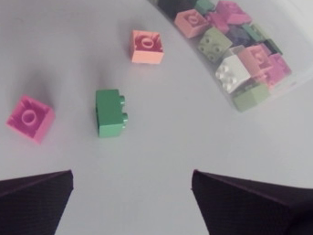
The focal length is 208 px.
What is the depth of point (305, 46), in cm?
10.9
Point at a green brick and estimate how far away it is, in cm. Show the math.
Location: (110, 112)
Edge pixels: (96, 114), (123, 112)
Size in the image = sqrt((123 - 96)^2 + (114 - 112)^2) = 27 px
Real size: about 2.1 cm
Distance from the camera = focal length * real size / size in the image = 208 * 2.1 / 27 = 16.2 cm
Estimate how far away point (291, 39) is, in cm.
11.8
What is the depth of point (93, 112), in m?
0.192
